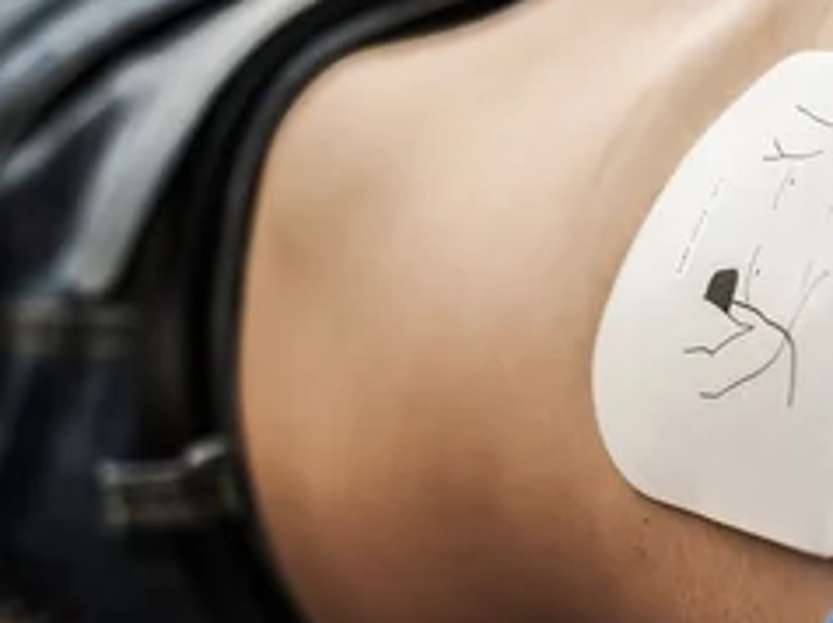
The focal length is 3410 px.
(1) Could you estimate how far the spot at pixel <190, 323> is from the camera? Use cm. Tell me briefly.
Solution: Its depth is about 113.7 cm.
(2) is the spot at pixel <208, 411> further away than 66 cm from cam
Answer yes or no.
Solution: Yes
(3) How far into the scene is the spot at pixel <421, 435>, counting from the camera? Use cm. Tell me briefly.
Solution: 102.4 cm or so.
